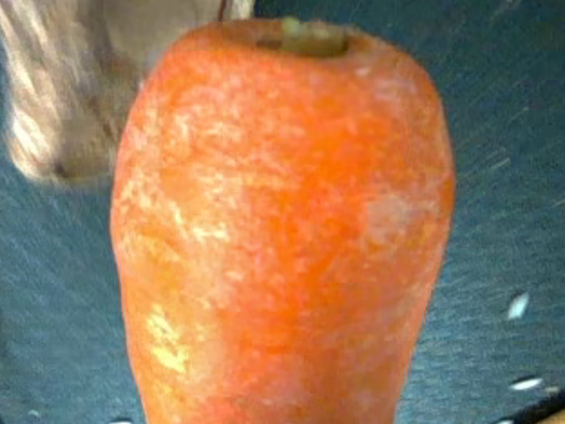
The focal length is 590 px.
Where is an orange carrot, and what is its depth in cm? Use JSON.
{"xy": [283, 198], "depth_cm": 5.6}
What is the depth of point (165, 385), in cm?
6.9
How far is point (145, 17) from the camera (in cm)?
10.7
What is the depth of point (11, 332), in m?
0.133
